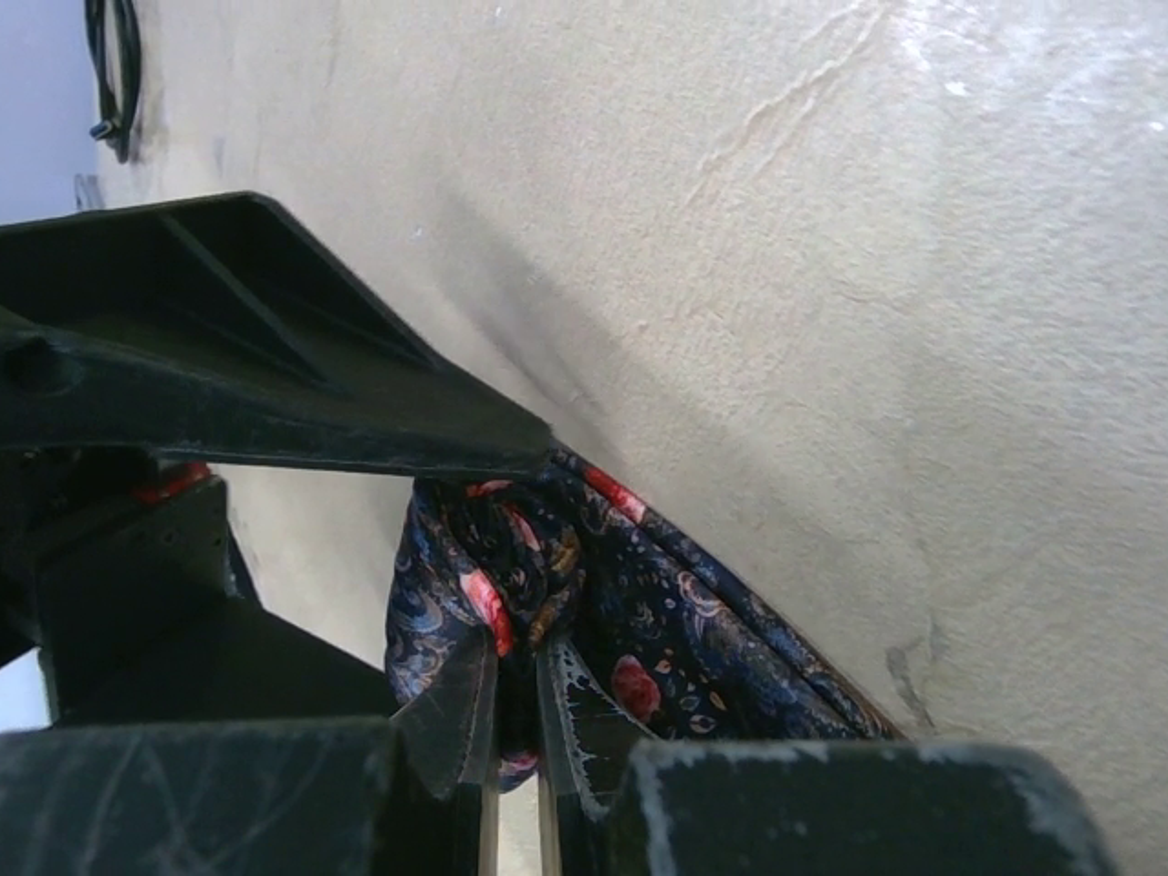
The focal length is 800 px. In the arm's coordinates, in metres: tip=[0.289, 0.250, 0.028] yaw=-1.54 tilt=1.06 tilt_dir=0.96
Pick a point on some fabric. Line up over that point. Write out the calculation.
Fabric: pixel (544, 557)
Going straight down, the gripper lands at: (615, 615)
Error right in the image ~ 0.002 m
Error up in the image ~ 0.016 m
Image right, in the arm's axes = (cos(yaw), sin(yaw)) = (cos(-1.54), sin(-1.54)) = (0.031, -1.000)
Image up, in the arm's axes = (-sin(yaw), cos(yaw)) = (1.000, 0.031)
Move = error right * image right + error up * image up = 0.002 * (0.031, -1.000) + 0.016 * (1.000, 0.031) = (0.016, -0.002) m
Goal = tip + move = (0.289, 0.250) + (0.016, -0.002) = (0.305, 0.248) m
Distance to move = sqrt(0.016**2 + (-0.002)**2) = 0.016 m
Already lined up (within 0.02 m)? 0.016 < 0.02, so yes
